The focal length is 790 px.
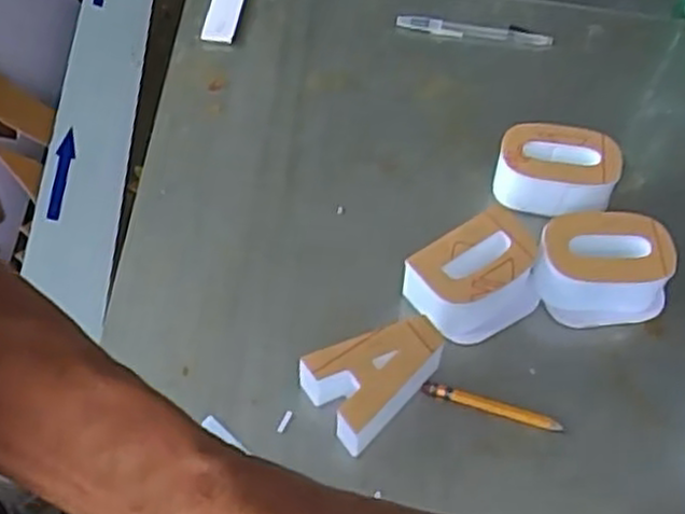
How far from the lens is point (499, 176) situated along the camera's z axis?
59.4 centimetres

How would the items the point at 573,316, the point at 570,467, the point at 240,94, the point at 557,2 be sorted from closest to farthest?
the point at 570,467 < the point at 573,316 < the point at 240,94 < the point at 557,2

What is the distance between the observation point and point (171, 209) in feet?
1.943

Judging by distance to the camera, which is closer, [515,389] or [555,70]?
[515,389]

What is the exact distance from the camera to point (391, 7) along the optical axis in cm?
71.5

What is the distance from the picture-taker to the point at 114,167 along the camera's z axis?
1.728 metres

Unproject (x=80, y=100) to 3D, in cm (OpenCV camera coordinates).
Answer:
(-57.6, -34.3, 172.2)

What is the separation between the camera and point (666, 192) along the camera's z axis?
0.657 metres

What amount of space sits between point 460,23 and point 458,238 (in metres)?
0.266

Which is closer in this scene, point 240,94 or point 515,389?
point 515,389

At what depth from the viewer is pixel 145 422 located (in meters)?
0.254

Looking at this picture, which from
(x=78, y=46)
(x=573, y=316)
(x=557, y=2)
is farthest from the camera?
(x=78, y=46)

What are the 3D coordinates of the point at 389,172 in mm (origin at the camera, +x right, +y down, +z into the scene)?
(37, -66, 623)

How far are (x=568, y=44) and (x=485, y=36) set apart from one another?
74mm

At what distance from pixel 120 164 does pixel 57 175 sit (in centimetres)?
20.7

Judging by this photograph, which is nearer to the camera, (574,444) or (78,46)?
(574,444)

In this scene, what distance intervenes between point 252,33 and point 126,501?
0.521 meters

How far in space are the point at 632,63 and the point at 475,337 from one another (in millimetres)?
327

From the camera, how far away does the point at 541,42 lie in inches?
27.62

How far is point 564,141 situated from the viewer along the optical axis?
58.3 centimetres

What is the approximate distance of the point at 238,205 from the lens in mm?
596

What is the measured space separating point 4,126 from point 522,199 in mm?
1167

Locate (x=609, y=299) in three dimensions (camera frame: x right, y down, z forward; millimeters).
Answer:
(183, 29, 552)
